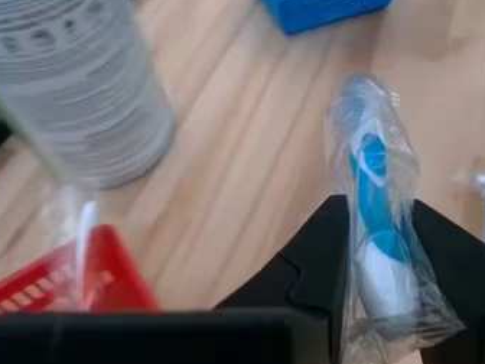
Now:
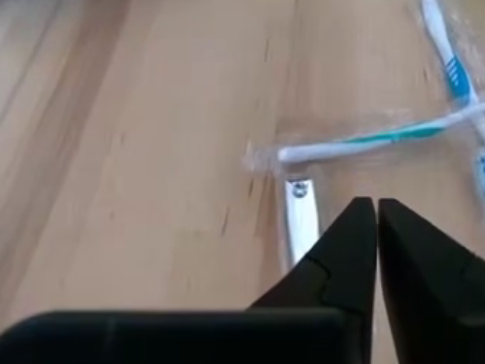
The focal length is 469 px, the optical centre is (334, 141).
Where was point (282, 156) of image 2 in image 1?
[481, 180]
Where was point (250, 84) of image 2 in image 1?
[457, 129]
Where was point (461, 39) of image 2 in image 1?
out of view
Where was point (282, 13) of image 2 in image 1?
[477, 87]
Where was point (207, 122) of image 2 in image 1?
[428, 148]
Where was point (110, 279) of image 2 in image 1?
hidden
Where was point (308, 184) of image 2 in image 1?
out of view
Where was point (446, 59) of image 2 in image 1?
out of view
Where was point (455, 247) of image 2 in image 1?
on the gripper
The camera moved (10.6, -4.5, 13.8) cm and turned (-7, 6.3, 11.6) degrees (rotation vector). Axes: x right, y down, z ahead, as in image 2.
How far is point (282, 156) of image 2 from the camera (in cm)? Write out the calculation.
Same point in image 1: (481, 180)
Lens distortion: small
With the camera's turn undone = (481, 180) rotated by (7, -6.3, -11.6) degrees = (425, 98)
Parallax in x = 425 - 282 = 143 px
Pixels from centre = 425 - 334 = 91 px
Depth = (focal length * move right - pixels from centre * move ahead) / parallax = (469 * 10.6 - 91 * 13.8) / 143 = (4971.4 - 1255.8) / 143 = 3715.6 / 143 = 26.0 cm
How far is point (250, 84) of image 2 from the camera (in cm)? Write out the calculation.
Same point in image 1: (457, 129)
Lens distortion: small
With the camera's turn undone = (457, 129) rotated by (7, -6.3, -11.6) degrees = (394, 53)
Parallax in x = 394 - 250 = 144 px
Pixels from centre = 394 - 334 = 60 px
Depth = (focal length * move right - pixels from centre * move ahead) / parallax = (469 * 10.6 - 60 * 13.8) / 144 = (4971.4 - 828) / 144 = 4143.4 / 144 = 28.8 cm
